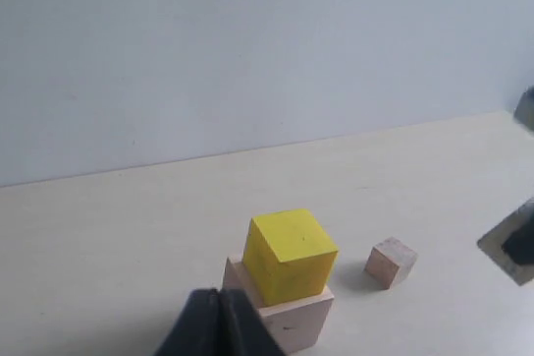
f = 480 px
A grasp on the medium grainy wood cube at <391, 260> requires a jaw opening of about 2.1 inches.
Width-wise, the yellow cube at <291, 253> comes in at 3.5 inches.
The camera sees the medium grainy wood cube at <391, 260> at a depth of 22.5 inches.
